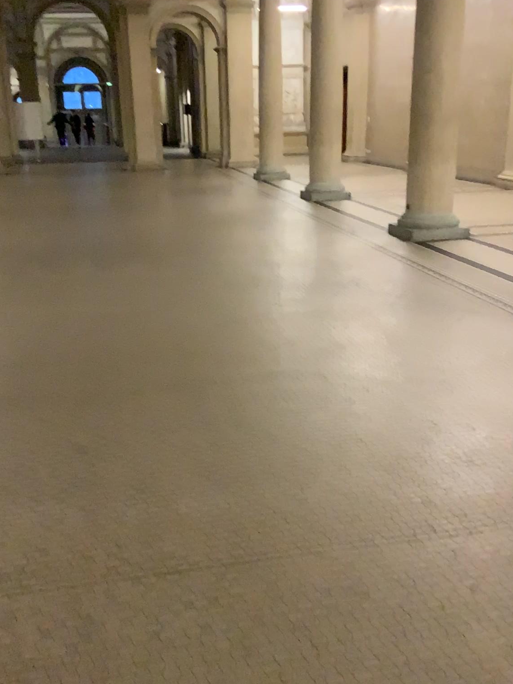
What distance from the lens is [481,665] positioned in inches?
77.9

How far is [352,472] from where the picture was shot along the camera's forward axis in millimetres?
3036

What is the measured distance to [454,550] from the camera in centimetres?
249

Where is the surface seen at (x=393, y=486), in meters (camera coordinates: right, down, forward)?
(0.56, 0.59, 2.92)

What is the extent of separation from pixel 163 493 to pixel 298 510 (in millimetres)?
557

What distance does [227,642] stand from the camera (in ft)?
6.82

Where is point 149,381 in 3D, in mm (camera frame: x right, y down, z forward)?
(-610, 229, 4093)

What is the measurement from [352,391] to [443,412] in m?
0.51

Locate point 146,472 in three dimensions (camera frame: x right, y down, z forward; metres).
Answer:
(-0.47, 0.56, 3.06)

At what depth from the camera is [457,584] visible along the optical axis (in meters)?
2.32

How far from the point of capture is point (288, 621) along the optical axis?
216 cm

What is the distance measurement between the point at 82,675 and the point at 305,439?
164 cm

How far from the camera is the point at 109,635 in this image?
210 cm

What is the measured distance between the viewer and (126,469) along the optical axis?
10.2ft

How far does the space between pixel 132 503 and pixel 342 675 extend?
1165mm

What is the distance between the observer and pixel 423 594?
7.46 ft
